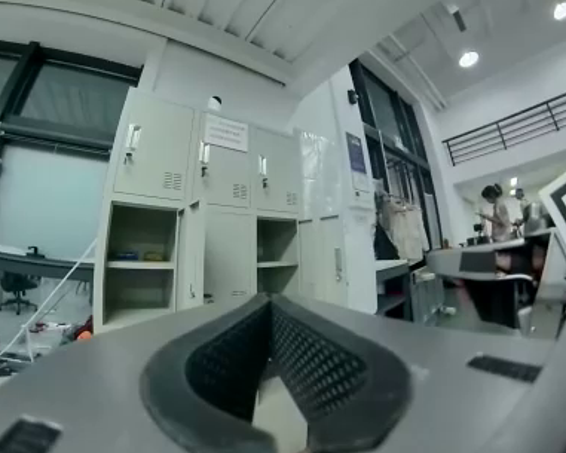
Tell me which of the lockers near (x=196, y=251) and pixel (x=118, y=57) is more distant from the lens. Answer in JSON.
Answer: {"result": "pixel (x=118, y=57)"}
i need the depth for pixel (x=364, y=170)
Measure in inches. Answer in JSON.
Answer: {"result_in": 95}
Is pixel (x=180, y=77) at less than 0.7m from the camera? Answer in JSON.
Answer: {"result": false}
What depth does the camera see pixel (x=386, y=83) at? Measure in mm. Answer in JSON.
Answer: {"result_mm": 4238}
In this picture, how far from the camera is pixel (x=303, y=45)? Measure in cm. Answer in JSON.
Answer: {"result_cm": 157}
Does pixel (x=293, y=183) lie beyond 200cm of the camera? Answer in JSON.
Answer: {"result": false}
